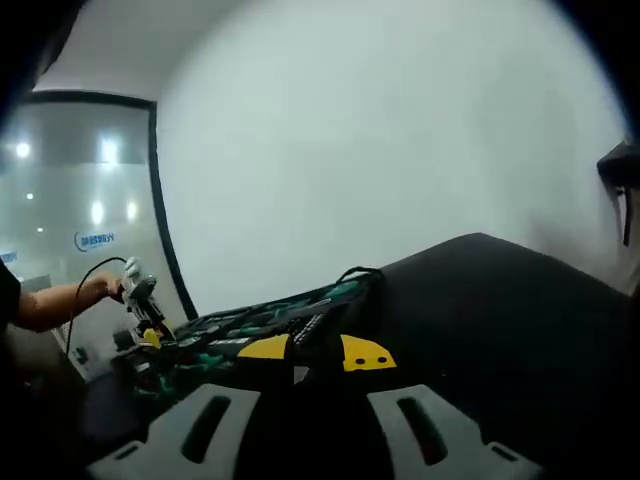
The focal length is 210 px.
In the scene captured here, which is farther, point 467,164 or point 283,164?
point 283,164

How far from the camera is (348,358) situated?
3.42 inches

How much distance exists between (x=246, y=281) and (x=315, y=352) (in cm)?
66.8

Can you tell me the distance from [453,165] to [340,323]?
48.6 centimetres

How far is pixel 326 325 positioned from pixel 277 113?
66.9 cm

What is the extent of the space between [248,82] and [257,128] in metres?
0.248

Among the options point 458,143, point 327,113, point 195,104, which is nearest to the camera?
point 458,143

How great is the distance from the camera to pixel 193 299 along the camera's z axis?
941 mm

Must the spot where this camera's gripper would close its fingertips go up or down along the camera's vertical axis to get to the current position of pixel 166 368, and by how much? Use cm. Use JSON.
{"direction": "down", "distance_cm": 13.5}

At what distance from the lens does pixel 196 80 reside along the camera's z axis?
76.8 cm

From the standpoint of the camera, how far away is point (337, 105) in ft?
1.732

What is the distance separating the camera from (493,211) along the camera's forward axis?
40.6 cm

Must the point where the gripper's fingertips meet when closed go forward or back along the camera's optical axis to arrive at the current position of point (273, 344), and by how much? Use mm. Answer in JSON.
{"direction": "back", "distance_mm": 32}

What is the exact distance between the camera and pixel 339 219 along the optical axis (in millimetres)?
581

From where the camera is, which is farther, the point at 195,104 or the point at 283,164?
the point at 195,104

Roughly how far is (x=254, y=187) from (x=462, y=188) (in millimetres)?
636

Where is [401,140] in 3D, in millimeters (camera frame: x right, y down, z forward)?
(216, -261, 479)

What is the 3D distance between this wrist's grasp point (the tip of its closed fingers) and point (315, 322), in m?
0.118

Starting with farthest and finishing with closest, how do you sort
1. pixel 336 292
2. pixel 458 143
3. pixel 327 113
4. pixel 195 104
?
pixel 195 104 > pixel 327 113 > pixel 458 143 > pixel 336 292

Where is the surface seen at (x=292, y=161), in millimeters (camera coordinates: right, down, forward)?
(-81, -241, 611)

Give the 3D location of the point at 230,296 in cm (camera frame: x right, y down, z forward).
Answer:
(-37.0, 23.6, 81.0)

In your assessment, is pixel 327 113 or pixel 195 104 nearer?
pixel 327 113

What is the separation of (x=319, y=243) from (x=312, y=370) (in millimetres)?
498

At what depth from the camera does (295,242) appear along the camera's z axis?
648 millimetres

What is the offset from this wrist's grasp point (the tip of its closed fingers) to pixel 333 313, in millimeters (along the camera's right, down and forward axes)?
(6, 32, 113)

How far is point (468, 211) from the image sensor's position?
17.26 inches

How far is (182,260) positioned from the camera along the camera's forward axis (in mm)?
928
